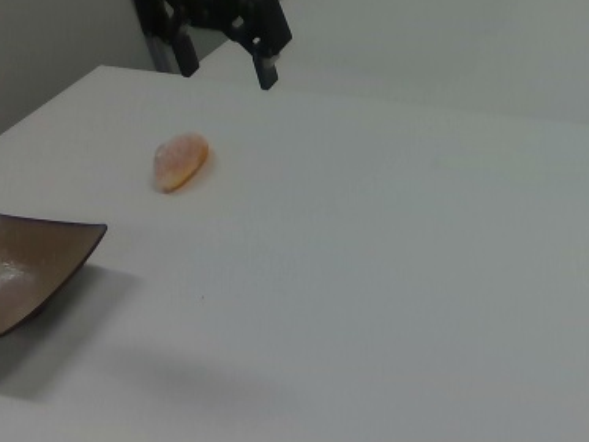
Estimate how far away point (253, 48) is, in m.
0.869
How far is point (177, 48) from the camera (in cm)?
91.7
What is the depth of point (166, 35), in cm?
90.8
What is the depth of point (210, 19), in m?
0.858
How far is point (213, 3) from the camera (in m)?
0.855
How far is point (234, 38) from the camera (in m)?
0.864
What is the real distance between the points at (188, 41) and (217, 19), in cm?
8.6
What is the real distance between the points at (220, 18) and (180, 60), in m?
0.092
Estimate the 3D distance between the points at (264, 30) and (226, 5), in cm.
4.1
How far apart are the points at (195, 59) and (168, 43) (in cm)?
3.8
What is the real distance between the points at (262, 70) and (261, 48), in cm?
2.6
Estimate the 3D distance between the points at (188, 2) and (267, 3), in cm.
7.9
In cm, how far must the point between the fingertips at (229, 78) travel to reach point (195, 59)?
4.5
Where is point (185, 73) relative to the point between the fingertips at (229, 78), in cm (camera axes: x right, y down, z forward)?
-4.4, -0.5, 0.7
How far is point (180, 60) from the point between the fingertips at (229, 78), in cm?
5.0
